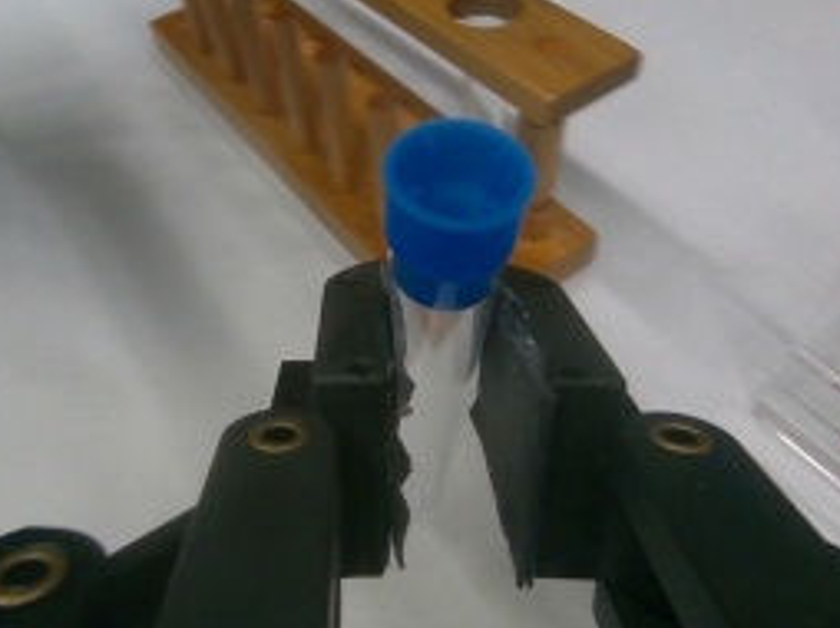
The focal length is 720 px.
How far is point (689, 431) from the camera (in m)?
0.07
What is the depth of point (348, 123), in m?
0.25
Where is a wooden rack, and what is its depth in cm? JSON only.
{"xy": [252, 44], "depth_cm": 28.1}
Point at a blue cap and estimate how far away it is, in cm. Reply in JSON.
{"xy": [461, 176], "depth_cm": 6.5}
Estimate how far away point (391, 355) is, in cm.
8.3
